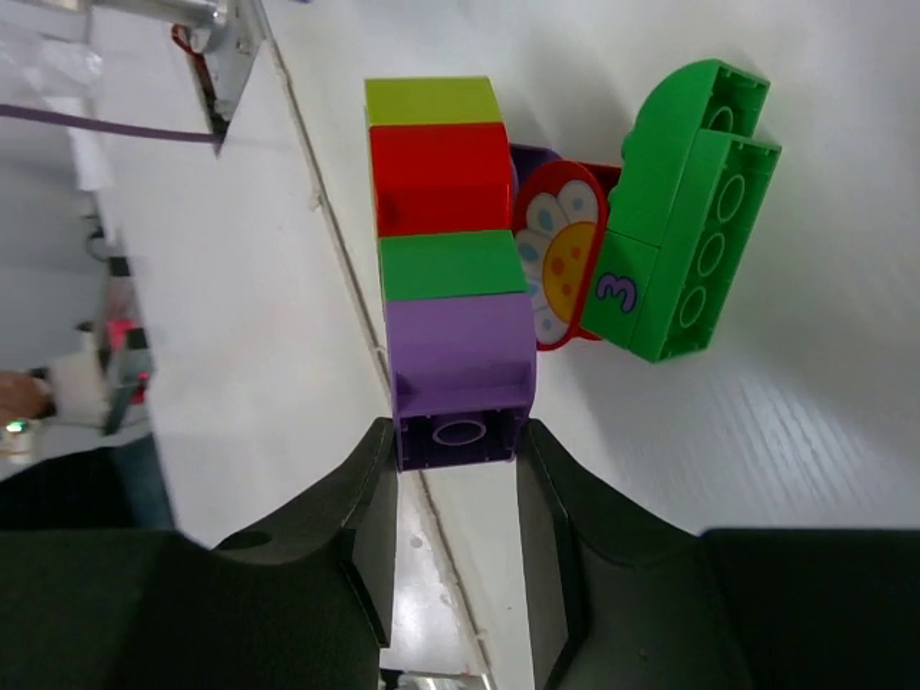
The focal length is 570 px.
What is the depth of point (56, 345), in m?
1.65
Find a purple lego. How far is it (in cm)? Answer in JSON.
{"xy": [462, 351], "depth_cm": 12.3}
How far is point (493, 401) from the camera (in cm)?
12.8
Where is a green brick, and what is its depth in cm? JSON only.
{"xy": [454, 265], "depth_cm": 13.1}
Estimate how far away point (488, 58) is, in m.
0.23
